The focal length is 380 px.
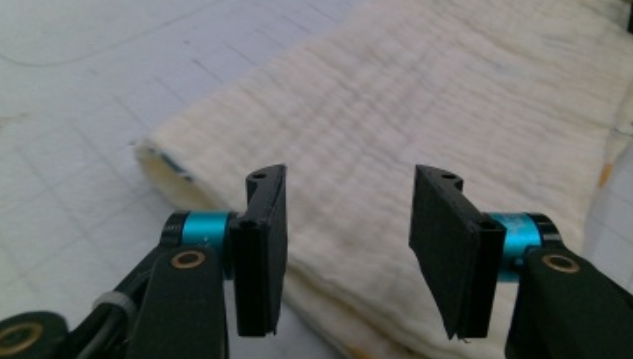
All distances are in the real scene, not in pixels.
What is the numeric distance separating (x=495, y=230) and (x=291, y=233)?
0.071 meters

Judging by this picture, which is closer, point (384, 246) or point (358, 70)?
point (384, 246)

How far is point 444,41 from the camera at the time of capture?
208mm

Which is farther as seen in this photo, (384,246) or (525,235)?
(384,246)

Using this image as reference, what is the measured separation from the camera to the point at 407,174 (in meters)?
0.149

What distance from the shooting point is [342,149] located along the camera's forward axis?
0.152 metres

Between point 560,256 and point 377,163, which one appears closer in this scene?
point 560,256

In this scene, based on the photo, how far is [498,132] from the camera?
0.554 feet

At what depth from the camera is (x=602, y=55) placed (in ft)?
0.721

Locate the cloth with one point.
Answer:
(469, 81)

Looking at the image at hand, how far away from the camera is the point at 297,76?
0.575 ft

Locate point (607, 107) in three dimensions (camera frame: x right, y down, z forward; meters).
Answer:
(0.146, -0.036, 0.190)

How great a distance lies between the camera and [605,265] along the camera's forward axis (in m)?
0.135

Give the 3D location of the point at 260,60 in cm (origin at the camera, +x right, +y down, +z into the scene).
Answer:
(-2.7, -5.7, 17.9)

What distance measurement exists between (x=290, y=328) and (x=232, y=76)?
0.112m

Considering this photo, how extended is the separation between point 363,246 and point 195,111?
0.281 ft

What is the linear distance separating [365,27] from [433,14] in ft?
0.155

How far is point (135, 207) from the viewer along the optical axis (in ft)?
0.415
